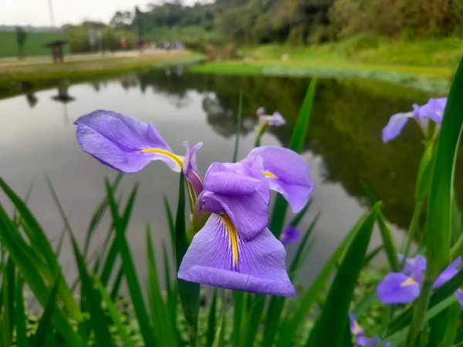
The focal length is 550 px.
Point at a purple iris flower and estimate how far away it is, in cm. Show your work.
Location: (216, 199)
Endpoints: (91, 113), (292, 287)
Apparent size = √((292 − 91)² + (287 − 113)²) = 266 px
Real size ≈ 9.5 cm
Depth = focal length × real size ÷ apparent size = 550 × 9.5 ÷ 266 = 19.6 cm
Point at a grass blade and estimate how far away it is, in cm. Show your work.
Location: (298, 149)
Endpoints: (273, 234), (313, 78)
Apparent size = √((313 − 273)² + (234 − 78)²) = 161 px
Real size ≈ 9.4 cm
Depth = focal length × real size ÷ apparent size = 550 × 9.4 ÷ 161 = 32.1 cm
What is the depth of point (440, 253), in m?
0.231
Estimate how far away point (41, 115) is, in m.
0.358
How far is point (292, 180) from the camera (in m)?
0.233
